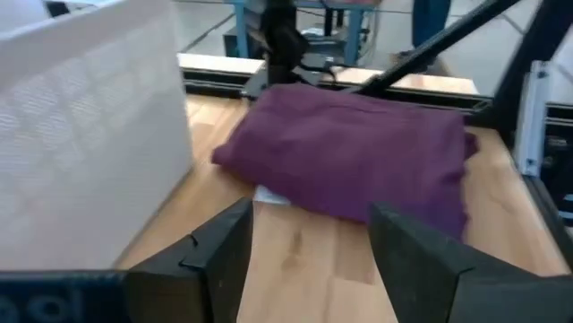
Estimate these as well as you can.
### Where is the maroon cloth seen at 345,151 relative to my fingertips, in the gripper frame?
right 2.2in, down 1.8in and forward 9.0in

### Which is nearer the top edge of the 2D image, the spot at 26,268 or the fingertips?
the fingertips

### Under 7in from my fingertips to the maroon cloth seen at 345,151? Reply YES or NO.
NO

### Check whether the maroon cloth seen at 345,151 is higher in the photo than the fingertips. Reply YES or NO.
YES

